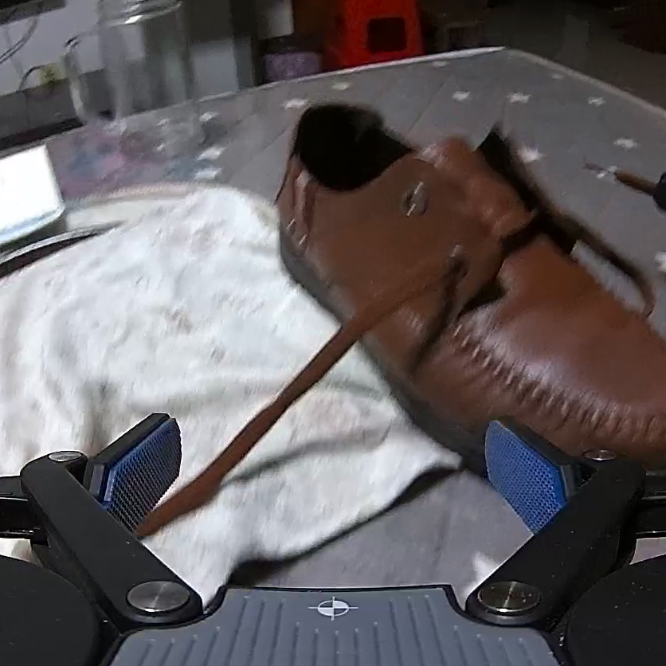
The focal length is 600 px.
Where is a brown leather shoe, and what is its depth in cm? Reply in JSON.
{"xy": [502, 324], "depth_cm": 21.8}
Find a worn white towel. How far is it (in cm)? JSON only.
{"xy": [178, 314], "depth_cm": 31.5}
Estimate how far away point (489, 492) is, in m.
0.217
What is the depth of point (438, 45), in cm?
240.6
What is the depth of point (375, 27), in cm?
226.1
